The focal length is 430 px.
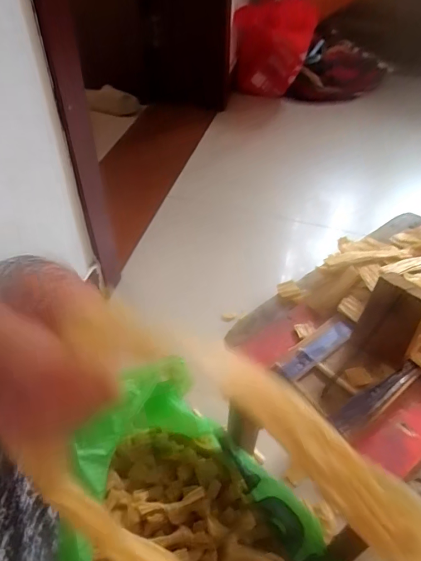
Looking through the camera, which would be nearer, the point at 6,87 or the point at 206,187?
the point at 6,87

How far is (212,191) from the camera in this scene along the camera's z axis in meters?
1.44

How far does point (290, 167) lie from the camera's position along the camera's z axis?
1560mm

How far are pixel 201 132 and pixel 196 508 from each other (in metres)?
1.25

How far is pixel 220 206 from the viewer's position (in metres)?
1.45

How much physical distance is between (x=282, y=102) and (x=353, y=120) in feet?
0.94

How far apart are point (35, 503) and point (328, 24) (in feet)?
6.57

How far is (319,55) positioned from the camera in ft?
5.52

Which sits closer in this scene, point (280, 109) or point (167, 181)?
point (167, 181)

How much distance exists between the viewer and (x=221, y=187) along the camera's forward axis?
4.778 ft

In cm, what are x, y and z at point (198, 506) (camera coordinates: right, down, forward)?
(-1.5, 27.9, 53.1)

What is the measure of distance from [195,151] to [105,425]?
113.0cm

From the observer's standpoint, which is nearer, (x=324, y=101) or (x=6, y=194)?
(x=6, y=194)

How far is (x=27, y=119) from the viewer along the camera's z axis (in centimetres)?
68.5

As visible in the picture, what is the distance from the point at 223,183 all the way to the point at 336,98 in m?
0.69

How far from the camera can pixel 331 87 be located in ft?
5.67

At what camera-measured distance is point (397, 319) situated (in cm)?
35.0

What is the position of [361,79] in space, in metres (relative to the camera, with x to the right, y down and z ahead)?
(0.589, -0.787, 1.697)

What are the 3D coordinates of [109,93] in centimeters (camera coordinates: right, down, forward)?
(-36.0, -66.9, 154.8)

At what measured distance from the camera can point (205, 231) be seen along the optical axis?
4.586ft

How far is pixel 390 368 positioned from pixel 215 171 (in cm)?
118.7

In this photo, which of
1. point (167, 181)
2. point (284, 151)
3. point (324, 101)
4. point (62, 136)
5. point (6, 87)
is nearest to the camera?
point (6, 87)

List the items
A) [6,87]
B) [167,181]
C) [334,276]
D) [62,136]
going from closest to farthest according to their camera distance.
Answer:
[334,276] < [6,87] < [62,136] < [167,181]
